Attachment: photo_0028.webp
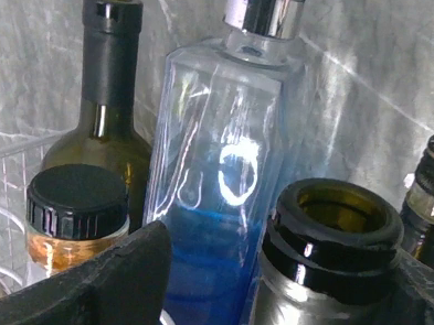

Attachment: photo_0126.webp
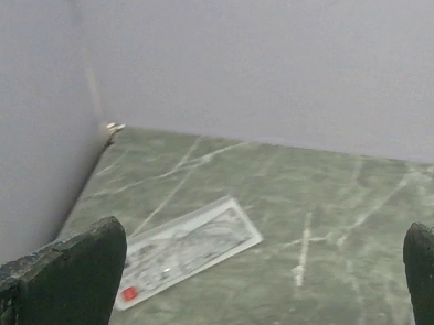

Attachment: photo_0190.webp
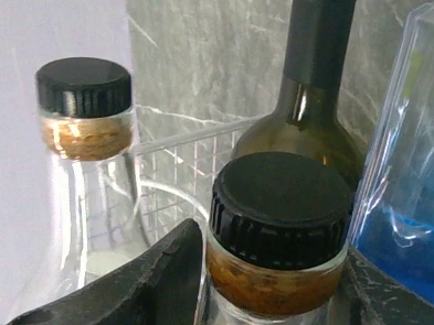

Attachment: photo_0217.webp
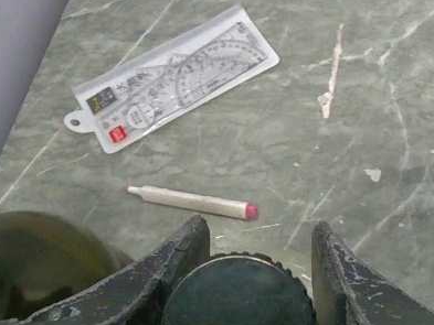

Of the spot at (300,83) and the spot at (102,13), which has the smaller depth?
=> spot at (300,83)
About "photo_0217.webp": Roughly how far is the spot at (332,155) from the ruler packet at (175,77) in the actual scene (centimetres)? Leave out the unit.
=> 16.1
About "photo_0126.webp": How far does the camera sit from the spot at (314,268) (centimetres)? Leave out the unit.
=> 52.5
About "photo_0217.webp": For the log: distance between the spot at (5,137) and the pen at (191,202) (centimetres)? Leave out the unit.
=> 21.9
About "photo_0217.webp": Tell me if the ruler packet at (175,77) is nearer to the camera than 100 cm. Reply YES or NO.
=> YES
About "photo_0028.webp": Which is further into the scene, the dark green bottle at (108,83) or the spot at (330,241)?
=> dark green bottle at (108,83)
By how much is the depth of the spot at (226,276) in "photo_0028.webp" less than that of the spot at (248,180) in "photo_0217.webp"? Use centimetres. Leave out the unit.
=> 15.9
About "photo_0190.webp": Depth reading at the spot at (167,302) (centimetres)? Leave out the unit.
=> 9.6
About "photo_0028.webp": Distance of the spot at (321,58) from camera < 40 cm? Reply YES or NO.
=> YES
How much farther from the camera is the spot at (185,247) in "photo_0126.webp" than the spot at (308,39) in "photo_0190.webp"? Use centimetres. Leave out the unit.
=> 34.4
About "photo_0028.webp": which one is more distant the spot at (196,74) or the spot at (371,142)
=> spot at (371,142)
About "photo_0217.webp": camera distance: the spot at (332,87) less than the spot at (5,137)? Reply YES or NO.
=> YES
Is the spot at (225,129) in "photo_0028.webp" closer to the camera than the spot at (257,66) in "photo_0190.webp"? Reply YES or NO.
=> YES
